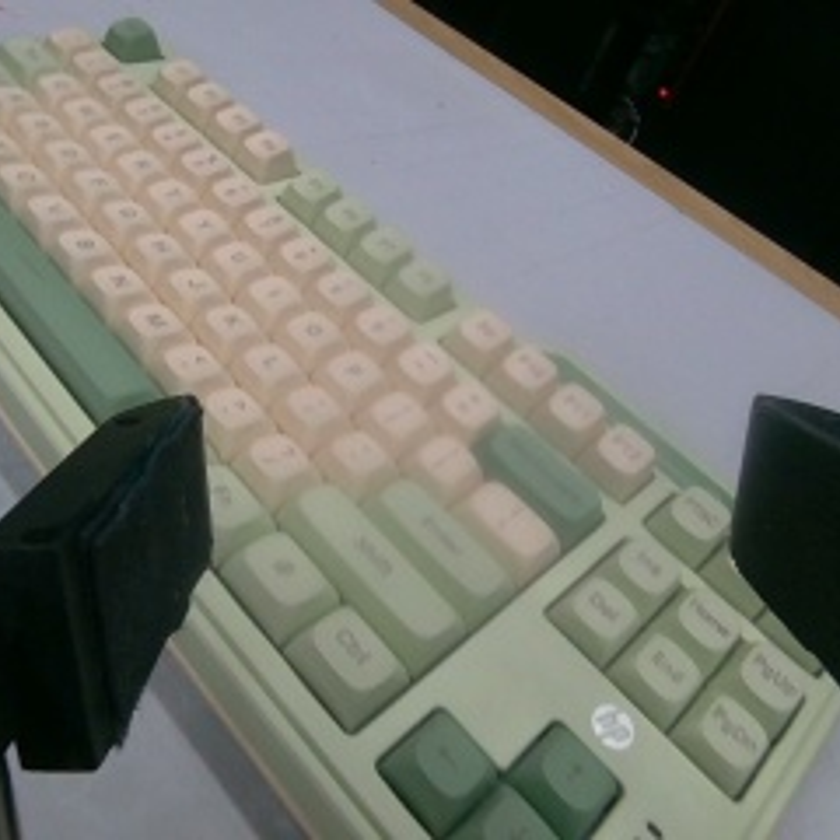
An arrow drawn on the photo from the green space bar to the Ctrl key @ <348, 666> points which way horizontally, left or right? right
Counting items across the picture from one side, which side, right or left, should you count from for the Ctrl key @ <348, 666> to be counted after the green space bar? left
